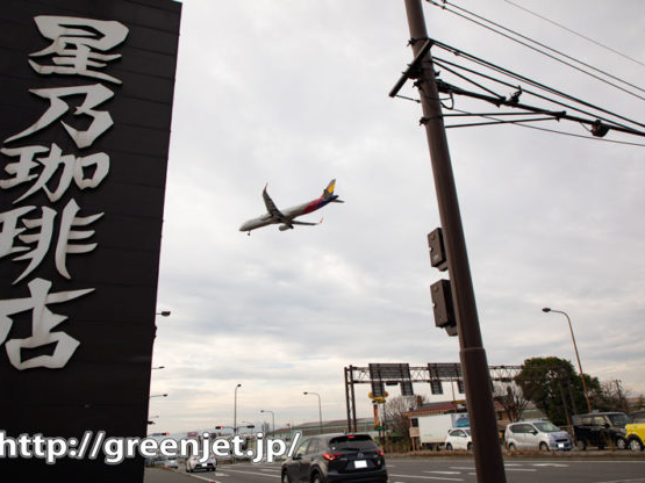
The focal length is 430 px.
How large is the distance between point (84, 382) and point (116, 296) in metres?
1.88

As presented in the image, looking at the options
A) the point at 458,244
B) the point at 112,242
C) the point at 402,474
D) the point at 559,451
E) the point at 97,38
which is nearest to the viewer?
the point at 458,244

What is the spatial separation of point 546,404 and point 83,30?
2393 inches

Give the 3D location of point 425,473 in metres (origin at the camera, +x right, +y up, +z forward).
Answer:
(4.12, -9.21, 16.96)

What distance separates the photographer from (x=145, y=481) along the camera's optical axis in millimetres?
20815

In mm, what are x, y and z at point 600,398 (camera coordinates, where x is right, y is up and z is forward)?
(36095, -20441, 55159)

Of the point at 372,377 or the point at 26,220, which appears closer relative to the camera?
the point at 26,220

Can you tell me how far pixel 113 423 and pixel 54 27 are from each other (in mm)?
10346

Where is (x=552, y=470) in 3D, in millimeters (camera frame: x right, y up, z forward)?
(7604, -7574, 14043)

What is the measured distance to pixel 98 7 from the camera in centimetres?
1241

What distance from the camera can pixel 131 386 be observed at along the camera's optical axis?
30.1ft

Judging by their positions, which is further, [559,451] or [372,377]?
[372,377]

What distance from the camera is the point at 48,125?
34.6ft

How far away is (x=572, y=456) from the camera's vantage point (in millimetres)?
18159

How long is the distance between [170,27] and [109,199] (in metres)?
6.04

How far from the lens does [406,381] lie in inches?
1714

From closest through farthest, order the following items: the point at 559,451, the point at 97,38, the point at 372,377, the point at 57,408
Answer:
the point at 57,408, the point at 97,38, the point at 559,451, the point at 372,377

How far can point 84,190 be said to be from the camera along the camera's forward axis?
34.0ft

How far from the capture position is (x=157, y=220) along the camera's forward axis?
10710mm

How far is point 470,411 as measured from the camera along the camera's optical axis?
14.1ft

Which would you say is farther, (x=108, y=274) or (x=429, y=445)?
(x=429, y=445)

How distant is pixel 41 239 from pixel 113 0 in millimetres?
7732

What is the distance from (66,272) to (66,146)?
3.26m
